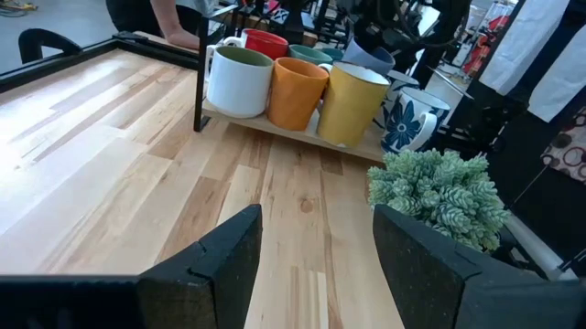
* **measured depth of the wooden tray at pixel x=274, y=128:** 49.7 cm
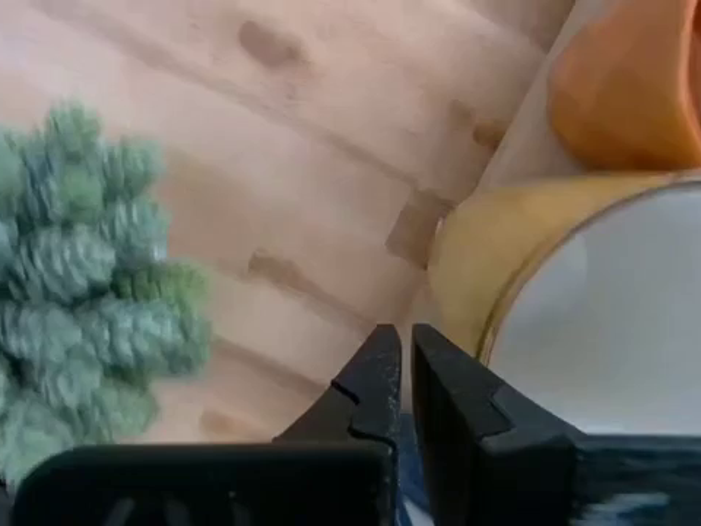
* **measured depth of the yellow mug at pixel x=646, y=292:** 10.6 cm
